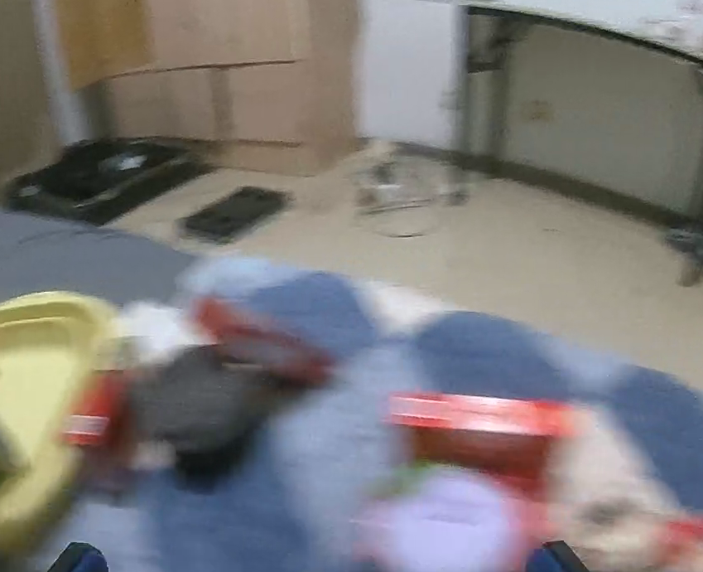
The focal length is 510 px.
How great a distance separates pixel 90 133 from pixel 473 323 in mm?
2318

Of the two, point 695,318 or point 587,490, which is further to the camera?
point 695,318

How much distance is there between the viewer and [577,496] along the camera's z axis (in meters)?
0.259

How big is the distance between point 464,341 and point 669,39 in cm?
118.1

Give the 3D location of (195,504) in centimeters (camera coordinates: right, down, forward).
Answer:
(-9.2, 12.6, 27.4)

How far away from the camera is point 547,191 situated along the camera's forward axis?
177.9 cm

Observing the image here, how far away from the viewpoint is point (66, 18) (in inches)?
67.56

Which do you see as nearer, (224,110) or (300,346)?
(300,346)

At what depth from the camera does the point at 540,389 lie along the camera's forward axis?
33.3 centimetres

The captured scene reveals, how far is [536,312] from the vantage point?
3.900 ft

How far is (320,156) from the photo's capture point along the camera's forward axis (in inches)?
74.15

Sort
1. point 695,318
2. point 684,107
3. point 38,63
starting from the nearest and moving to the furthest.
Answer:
point 695,318, point 684,107, point 38,63

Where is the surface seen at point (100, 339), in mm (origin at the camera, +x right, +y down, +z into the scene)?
(-191, 35, 361)

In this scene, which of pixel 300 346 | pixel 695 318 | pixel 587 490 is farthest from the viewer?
pixel 695 318

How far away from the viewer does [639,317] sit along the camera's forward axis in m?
1.175

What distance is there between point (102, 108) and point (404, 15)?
4.540ft

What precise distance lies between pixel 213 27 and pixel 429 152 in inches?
37.32

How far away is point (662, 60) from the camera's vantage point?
4.564 ft

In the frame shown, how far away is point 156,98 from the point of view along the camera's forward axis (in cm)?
195.8

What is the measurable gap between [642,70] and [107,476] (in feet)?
6.097

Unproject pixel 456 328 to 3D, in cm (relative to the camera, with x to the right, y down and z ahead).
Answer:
(8.1, 3.1, 39.2)

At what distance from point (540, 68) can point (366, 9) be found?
68.9 cm
